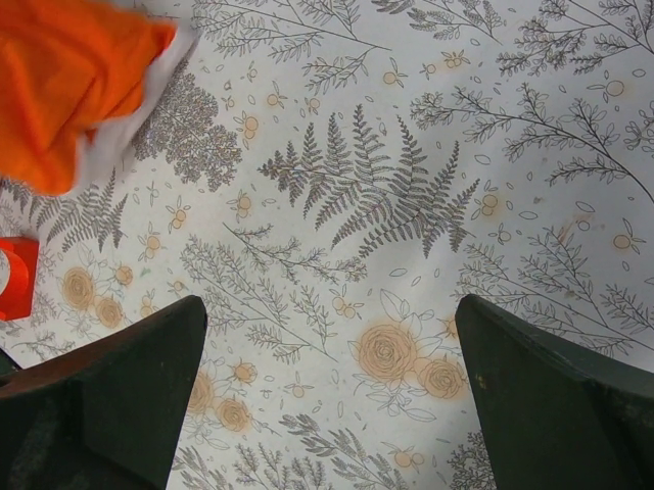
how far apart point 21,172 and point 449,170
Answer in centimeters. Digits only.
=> 28.9
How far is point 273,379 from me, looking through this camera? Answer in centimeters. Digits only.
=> 34.3
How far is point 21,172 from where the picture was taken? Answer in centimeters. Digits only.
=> 30.3
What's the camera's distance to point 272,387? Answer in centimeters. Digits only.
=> 34.3
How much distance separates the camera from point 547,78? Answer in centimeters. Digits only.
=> 26.6
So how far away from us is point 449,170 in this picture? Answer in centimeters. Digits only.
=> 28.9
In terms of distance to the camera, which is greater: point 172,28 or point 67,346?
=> point 67,346
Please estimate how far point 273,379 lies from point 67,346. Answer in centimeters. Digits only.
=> 21.7
